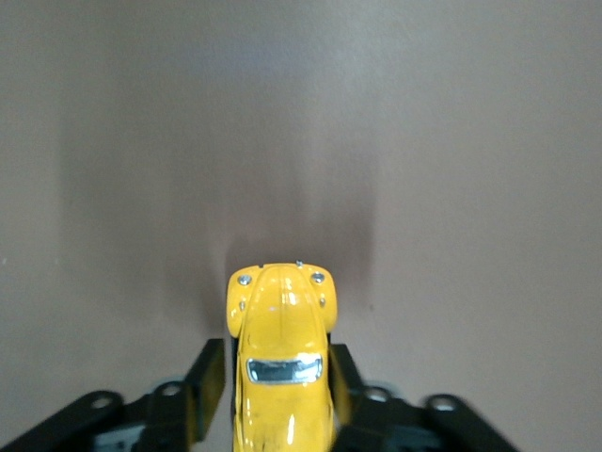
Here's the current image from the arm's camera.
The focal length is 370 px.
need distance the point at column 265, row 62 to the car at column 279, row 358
~124 millimeters
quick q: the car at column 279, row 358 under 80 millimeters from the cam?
no
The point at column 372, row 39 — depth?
162 millimeters, roughly.
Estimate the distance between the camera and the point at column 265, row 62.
I'd say 160 millimeters.
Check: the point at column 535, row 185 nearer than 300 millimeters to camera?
yes
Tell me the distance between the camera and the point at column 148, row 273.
Approximately 166 millimeters.
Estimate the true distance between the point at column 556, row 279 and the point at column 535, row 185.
Around 48 millimeters.
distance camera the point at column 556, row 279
Roughly 178 millimeters from the viewpoint.
